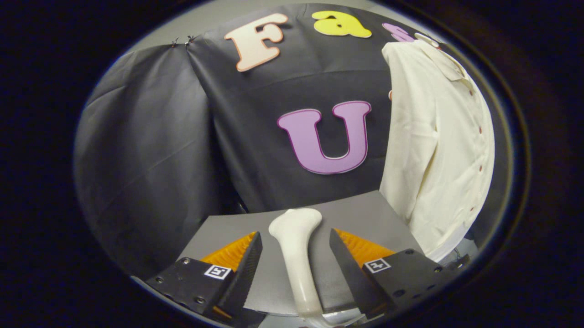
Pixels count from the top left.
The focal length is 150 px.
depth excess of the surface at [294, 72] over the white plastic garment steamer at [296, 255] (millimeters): 211
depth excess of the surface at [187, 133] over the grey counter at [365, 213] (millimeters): 128
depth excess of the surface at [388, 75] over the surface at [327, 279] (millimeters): 188
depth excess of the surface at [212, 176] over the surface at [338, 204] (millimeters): 149
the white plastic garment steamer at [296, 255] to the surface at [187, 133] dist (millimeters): 529
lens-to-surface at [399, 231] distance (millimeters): 204
